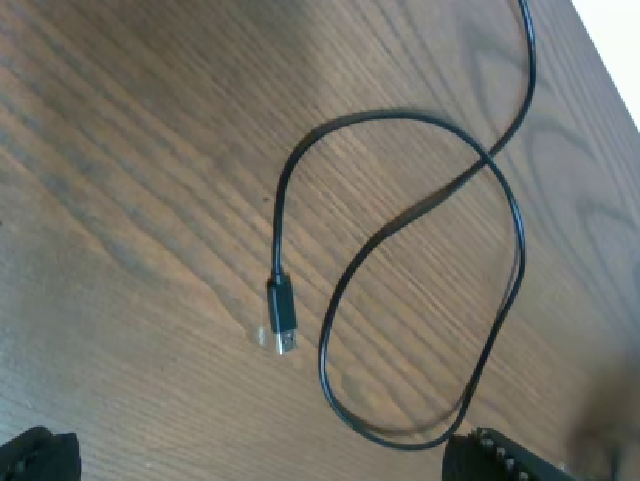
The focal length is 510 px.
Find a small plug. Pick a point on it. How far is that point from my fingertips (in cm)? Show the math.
Where the fingertips would meet: pixel (258, 458), depth ≈ 9.5 cm
Small plug: pixel (279, 284), depth ≈ 28.6 cm
Ahead = object depth − fingertip depth = 28.6 − 9.5 = 19.1 cm
Right of the fingertips ≈ 1.0 cm
Down from the fingertips ≈ -3.1 cm
Total distance = √(ahead² + right² + down²) = √(19.1² + 1.0² + (-3.1)²) = 19.4 cm
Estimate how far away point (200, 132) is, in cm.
25.1
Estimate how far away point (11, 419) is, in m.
0.226
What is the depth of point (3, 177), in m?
0.210
